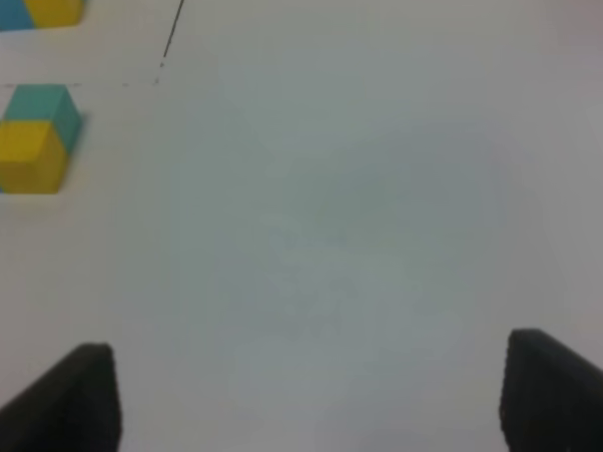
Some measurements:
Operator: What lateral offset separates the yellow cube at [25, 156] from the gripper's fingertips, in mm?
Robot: 182 millimeters left.
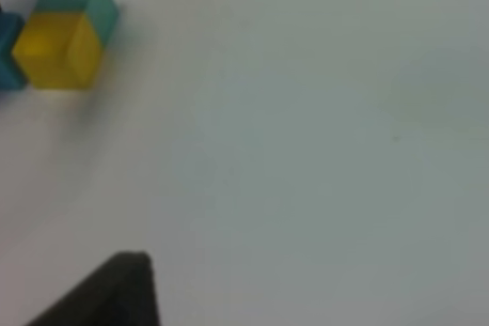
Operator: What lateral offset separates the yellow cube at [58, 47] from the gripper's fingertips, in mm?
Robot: 182 millimeters left.
